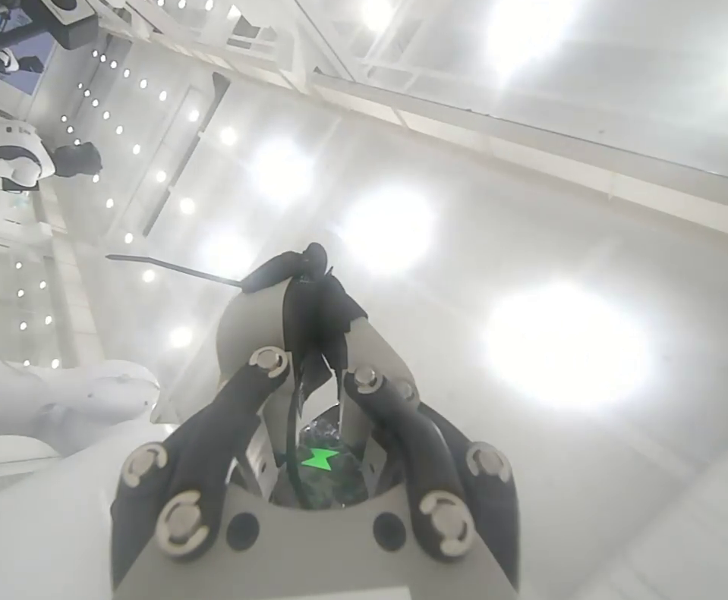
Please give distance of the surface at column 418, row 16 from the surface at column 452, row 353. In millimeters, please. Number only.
3132
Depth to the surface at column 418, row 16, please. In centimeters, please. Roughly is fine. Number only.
320
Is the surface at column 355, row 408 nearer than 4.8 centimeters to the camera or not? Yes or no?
no
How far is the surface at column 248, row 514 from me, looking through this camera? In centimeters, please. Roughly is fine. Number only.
7
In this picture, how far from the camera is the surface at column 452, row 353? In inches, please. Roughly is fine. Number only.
99
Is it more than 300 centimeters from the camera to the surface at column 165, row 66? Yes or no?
yes
